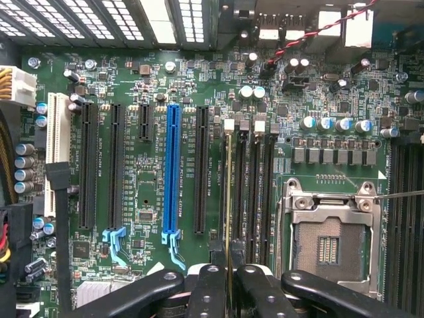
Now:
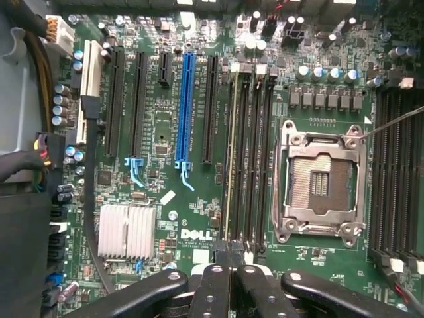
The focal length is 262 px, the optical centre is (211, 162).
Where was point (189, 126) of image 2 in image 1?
[177, 188]
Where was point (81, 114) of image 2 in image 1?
[47, 183]
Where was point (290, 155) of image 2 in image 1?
[295, 220]
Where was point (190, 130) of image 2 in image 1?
[178, 192]
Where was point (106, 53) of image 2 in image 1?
[74, 106]
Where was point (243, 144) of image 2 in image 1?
[240, 208]
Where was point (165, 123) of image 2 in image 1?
[150, 185]
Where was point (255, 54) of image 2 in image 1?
[252, 101]
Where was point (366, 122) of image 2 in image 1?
[379, 177]
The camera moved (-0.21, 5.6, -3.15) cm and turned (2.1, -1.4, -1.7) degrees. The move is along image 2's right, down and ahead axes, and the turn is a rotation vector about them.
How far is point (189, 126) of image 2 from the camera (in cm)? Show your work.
Same point in image 1: (177, 188)
Lens distortion: small
With the camera's turn undone = (177, 188) rotated by (-2.1, 1.4, 1.7) degrees = (182, 197)
Shift in y = 197 − 126 = 71 px
Pixels from centre = 197 − 162 = 35 px
Depth = (focal length × move down − pixels from centre × move ahead) / shift = (262 × 5.6 − 35 × (-3.15)) / 71 = (1467.2 − (-110.25)) / 71 = 1577.45 / 71 = 22.2 cm
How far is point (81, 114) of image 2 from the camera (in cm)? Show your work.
Same point in image 1: (47, 183)
Lens distortion: small
With the camera's turn undone = (47, 183) rotated by (-2.1, 1.4, 1.7) degrees = (55, 188)
Shift in y = 188 − 114 = 74 px
Pixels from centre = 188 − 162 = 26 px
Depth = (focal length × move down − pixels from centre × move ahead) / shift = (262 × 5.6 − 26 × (-3.15)) / 74 = (1467.2 − (-81.9)) / 74 = 1549.1 / 74 = 20.9 cm
